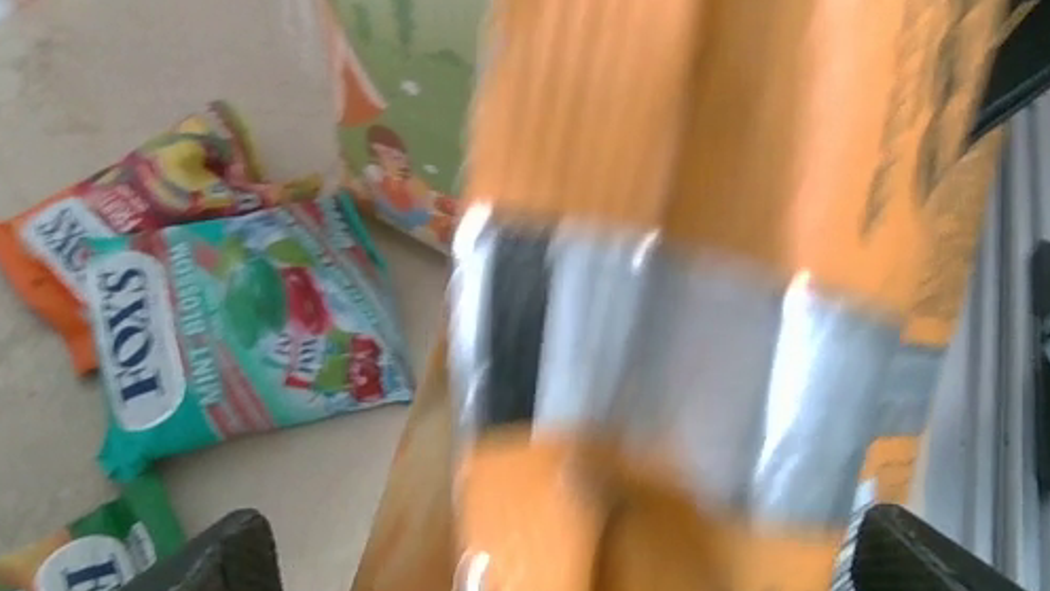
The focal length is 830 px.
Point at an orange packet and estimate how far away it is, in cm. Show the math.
Location: (191, 172)
Edges: (28, 303), (247, 130)
Apparent size = √((247 − 28)² + (303 − 130)²) = 279 px
Real size ≈ 15.9 cm
Depth = focal length × real size / apparent size = 830 × 15.9 / 279 = 47.3 cm
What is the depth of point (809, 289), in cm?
6.2
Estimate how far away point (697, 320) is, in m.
0.063
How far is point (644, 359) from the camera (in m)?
0.065
